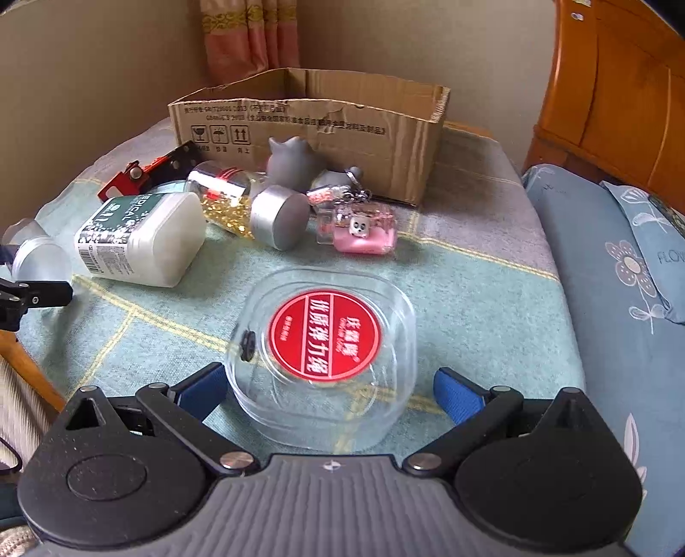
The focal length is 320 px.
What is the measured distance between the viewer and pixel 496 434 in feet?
0.221

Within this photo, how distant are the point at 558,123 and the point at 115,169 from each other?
90.3cm

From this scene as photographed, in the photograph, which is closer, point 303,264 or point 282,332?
point 282,332

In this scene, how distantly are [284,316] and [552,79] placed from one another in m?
0.853

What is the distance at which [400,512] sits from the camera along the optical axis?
4.3cm

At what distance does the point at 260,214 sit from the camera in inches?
7.31

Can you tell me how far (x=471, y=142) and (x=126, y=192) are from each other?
430mm

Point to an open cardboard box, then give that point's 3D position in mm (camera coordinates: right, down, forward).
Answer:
(317, 124), at (-11, -133, 226)

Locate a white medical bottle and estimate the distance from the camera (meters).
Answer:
[141,236], 0.159 meters

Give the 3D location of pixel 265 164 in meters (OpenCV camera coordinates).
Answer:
(-0.060, -0.118, 0.268)

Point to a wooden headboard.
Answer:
[621, 86]

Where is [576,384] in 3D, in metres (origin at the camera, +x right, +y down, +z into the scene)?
(0.148, 0.054, 0.146)

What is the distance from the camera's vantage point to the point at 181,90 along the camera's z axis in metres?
0.639

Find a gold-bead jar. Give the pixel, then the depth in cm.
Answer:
(248, 206), 19.4 cm

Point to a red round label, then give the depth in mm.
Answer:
[326,334], 123 mm

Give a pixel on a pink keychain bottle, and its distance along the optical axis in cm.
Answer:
(364, 227), 20.0 cm

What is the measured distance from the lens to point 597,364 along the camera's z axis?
10.82 inches

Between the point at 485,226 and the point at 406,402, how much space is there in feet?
0.586

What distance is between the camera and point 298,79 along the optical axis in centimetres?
41.0

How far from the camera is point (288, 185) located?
219mm

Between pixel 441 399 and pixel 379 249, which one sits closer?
pixel 441 399

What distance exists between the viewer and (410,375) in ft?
0.499
